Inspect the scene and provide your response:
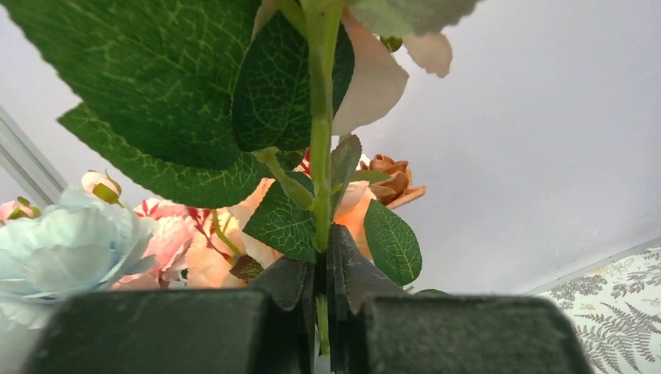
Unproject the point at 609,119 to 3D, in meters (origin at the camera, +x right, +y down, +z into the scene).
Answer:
(0.400, -0.103, 0.478)

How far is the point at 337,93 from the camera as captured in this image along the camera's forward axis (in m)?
0.089

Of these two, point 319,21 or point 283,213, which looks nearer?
point 319,21

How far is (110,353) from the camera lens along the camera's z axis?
0.030 metres

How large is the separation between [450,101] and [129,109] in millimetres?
458

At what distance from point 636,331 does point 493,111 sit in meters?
0.348

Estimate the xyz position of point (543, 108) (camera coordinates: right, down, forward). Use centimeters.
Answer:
(29.9, -11.6, 46.8)

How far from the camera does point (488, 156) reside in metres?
0.488

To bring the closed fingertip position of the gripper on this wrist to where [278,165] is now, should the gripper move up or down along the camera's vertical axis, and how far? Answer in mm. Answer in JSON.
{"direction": "up", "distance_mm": 26}

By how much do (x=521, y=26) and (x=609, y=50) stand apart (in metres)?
0.129

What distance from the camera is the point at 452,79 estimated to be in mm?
451

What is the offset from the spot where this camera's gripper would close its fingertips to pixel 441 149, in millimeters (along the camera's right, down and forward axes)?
(160, -77, 332)

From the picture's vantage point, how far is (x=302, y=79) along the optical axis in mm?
78

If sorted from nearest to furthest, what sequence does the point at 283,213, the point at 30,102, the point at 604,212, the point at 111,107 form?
the point at 111,107
the point at 283,213
the point at 30,102
the point at 604,212

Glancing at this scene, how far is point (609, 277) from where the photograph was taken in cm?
52.2

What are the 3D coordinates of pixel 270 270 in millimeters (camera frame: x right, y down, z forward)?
(-17, 22, 91)

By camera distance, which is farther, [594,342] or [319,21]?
[594,342]

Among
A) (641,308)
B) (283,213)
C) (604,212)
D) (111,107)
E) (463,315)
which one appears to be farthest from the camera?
(604,212)

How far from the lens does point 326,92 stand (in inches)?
3.18

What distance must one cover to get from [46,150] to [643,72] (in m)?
0.821

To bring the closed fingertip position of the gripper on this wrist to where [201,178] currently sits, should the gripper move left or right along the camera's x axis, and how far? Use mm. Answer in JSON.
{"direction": "left", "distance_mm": 29}

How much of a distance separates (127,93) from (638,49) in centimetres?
61.7

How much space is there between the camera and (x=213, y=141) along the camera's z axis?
7.4 centimetres

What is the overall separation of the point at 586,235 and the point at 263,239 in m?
0.625

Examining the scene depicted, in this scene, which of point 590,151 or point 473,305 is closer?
point 473,305

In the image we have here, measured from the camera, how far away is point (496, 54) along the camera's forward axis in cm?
44.3

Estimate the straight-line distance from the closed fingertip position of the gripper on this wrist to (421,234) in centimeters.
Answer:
40.7
